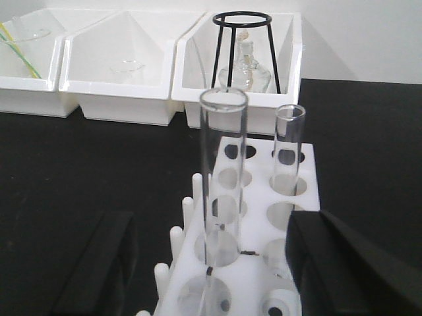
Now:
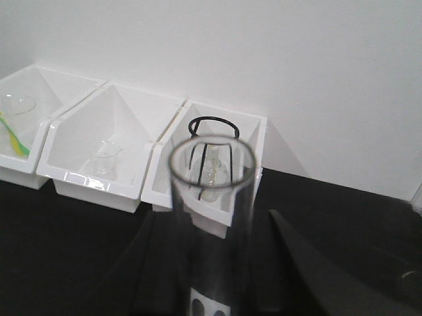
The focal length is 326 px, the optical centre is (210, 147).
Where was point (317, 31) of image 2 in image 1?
out of view
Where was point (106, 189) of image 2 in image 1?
[132, 94]
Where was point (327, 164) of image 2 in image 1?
[376, 57]
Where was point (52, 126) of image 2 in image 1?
[68, 40]
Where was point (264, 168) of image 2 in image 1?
[303, 78]
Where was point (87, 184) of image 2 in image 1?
[112, 92]
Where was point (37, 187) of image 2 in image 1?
[64, 115]
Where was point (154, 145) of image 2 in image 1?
[177, 40]
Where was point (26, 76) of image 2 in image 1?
[38, 15]
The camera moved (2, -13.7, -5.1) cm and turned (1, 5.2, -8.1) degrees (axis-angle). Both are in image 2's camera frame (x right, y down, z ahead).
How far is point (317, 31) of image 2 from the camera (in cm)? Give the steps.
Same point in image 1: out of view, so can't triangulate
Estimated depth ≈ 52.0 cm
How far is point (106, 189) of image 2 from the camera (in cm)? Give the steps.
Same point in image 1: (132, 94)
Lens distortion: small
Without the rotation = (132, 94) rotated by (-1, -5.2, 8.1) degrees = (108, 86)
Disparity in y = 86 − 189 = -103 px
Pixels from centre = 86 − 147 = -61 px
Depth = (focal length × move down − pixels from centre × move ahead) ÷ disparity = (326 × (-13.7) − (-61) × (-5.1)) ÷ (-103) = (-4466.2 − 311.1) ÷ (-103) = -4777.3 ÷ (-103) = 46.4 cm
